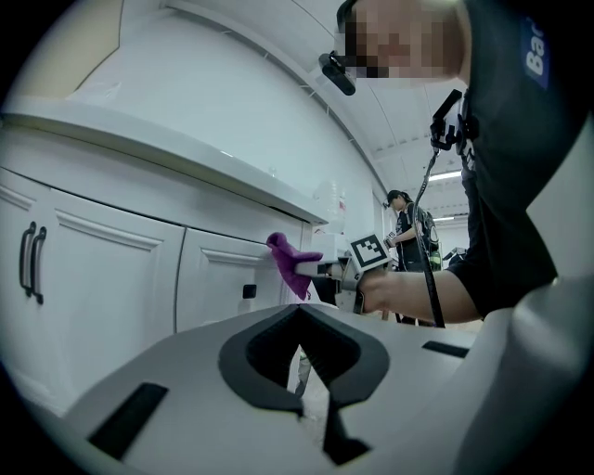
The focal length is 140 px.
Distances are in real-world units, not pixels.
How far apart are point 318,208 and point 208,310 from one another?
379 millimetres

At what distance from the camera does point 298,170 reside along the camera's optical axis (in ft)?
3.779

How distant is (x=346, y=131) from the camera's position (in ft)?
6.737

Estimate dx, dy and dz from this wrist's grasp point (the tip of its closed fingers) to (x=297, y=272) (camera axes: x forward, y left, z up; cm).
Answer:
(19.0, 0.8, -2.2)

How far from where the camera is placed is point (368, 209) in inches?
92.02

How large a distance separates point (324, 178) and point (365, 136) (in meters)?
1.843

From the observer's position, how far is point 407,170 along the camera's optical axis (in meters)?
2.682

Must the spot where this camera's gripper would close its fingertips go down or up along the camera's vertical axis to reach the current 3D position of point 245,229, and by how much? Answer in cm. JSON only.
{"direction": "up", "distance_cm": 7.2}

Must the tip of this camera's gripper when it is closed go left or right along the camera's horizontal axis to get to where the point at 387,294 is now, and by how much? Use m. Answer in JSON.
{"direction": "right", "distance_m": 0.153}

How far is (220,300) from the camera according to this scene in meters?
0.248

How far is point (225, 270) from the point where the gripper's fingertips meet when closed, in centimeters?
21.8

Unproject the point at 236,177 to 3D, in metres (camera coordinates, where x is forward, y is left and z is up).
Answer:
(0.240, 0.116, 0.114)

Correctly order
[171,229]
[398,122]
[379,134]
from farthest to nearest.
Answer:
1. [379,134]
2. [398,122]
3. [171,229]

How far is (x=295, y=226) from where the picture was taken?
0.415m

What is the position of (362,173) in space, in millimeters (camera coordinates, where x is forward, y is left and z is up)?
(2375, -1224, 1212)

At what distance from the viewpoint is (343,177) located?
1762 mm

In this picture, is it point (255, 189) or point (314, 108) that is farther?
point (314, 108)

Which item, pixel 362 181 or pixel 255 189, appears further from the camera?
pixel 362 181

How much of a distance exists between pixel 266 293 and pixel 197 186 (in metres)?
0.283

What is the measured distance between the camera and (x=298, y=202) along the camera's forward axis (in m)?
0.351

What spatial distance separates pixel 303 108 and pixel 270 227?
1828 mm

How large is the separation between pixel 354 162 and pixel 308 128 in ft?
3.831

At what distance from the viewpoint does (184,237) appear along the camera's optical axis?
211 millimetres

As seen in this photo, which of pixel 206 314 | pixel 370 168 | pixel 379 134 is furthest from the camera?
pixel 370 168

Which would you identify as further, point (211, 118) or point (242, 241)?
point (211, 118)

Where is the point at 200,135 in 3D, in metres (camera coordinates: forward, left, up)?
(0.601, 0.561, 0.588)

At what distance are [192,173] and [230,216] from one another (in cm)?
11.5
